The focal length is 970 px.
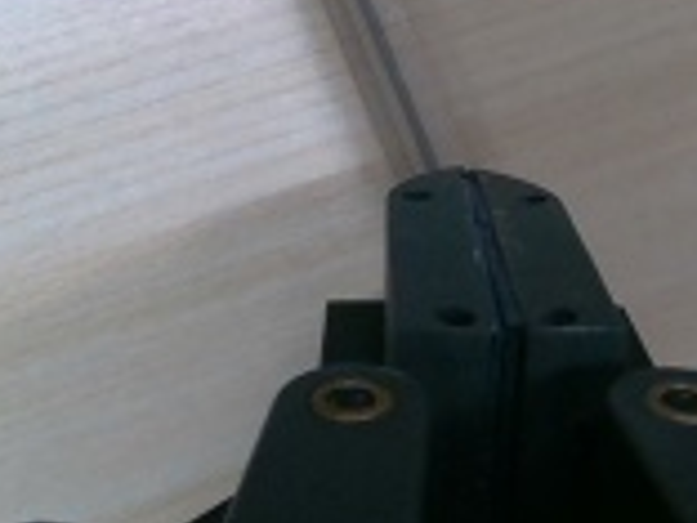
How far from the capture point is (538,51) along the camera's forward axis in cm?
12.5

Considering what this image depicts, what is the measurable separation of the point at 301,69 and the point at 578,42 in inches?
1.45

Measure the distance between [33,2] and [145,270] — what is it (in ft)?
0.115

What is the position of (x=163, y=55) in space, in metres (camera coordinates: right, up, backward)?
(-0.022, 0.025, -0.120)

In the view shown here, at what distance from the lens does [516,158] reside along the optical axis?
12.3 cm

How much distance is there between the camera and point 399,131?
0.399ft

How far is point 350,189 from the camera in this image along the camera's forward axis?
0.120 m

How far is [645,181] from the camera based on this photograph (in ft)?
0.410

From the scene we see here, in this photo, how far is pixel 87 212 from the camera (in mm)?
116

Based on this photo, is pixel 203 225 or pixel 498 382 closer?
pixel 498 382

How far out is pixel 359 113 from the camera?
0.121 metres

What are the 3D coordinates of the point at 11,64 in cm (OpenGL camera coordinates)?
(-4.0, 2.3, -11.7)

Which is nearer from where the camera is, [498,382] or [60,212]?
[498,382]

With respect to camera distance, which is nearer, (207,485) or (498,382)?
(498,382)

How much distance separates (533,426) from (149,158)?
0.198ft

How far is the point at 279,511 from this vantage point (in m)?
0.063

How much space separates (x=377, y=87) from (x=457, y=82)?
10 millimetres

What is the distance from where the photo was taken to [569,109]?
12.5cm

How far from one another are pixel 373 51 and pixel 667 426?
0.068 meters

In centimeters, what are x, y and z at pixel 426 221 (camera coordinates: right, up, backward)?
(0.8, 0.4, -9.5)
